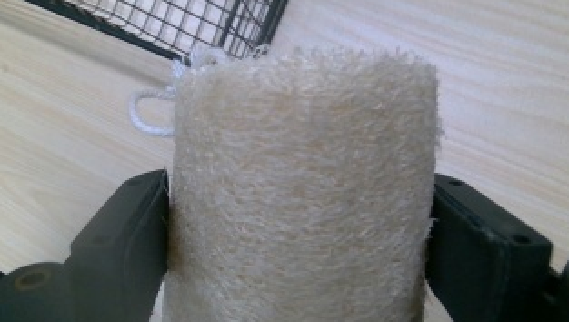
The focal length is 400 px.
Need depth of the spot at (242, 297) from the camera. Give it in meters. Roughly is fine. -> Roughly 0.07 meters from the viewpoint.
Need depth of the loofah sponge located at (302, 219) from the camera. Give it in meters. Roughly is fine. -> Roughly 0.07 meters from the viewpoint.
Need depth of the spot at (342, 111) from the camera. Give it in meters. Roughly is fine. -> Roughly 0.07 meters from the viewpoint.
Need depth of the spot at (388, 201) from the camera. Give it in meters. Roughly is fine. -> Roughly 0.07 meters from the viewpoint.
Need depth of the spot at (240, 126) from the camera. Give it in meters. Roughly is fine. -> Roughly 0.07 meters from the viewpoint.
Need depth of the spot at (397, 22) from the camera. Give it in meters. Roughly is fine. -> Roughly 0.24 meters from the viewpoint.
